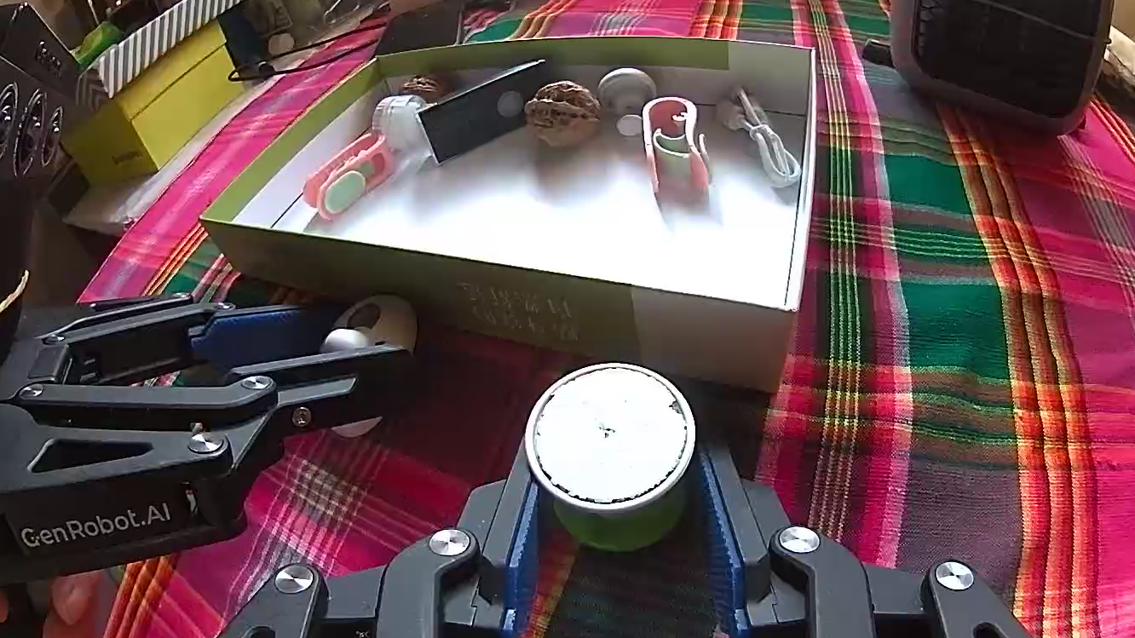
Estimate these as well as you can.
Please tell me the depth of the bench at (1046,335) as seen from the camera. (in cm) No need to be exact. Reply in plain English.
Close to 13 cm.
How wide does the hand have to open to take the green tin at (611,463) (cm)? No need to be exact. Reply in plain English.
Close to 3 cm.
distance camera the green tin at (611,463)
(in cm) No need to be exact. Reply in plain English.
Maybe 10 cm.
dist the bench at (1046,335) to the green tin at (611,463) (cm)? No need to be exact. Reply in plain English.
15 cm
